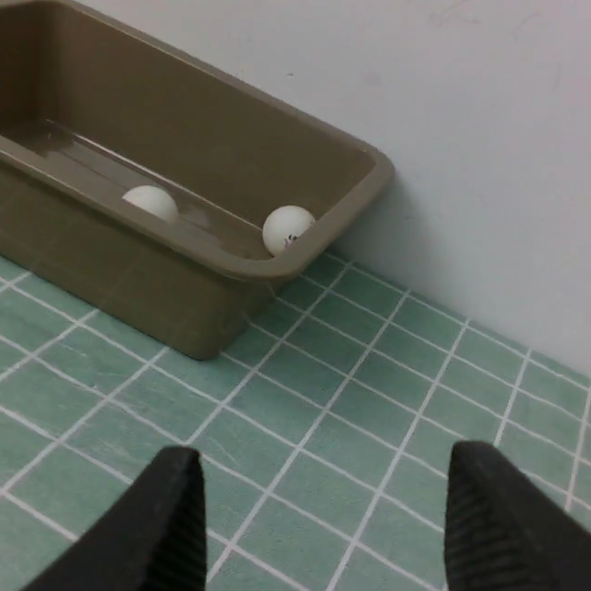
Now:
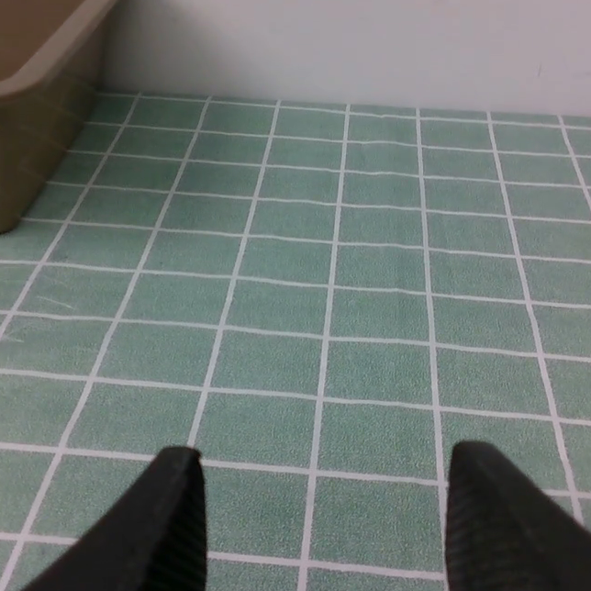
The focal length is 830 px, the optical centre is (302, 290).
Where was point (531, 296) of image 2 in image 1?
out of view
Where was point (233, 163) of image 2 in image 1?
[409, 369]
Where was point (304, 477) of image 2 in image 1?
out of view
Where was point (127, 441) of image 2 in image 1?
out of view
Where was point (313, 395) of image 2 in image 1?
out of view
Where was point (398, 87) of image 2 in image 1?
[583, 353]
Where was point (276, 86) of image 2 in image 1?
[472, 305]
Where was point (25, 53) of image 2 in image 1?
[272, 194]
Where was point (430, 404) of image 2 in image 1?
out of view
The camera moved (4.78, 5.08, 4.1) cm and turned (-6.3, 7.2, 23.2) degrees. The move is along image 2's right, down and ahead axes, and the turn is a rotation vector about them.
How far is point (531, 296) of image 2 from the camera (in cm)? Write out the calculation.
In image 1: out of view, so can't triangulate
Depth by eye: about 38.9 cm
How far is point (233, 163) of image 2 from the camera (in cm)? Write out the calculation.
In image 1: (409, 369)
Lens distortion: small
With the camera's turn undone = (409, 369) rotated by (6.3, -7.2, -23.2) degrees = (311, 252)
Parallax in y = 252 - 163 = 89 px
Pixels from centre = 252 - 290 = -38 px
Depth = (focal length * move down - pixels from centre * move ahead) / parallax = (830 * 5.08 - (-38) * 4.1) / 89 = (4216.4 - (-155.8)) / 89 = 4372.2 / 89 = 49.1 cm
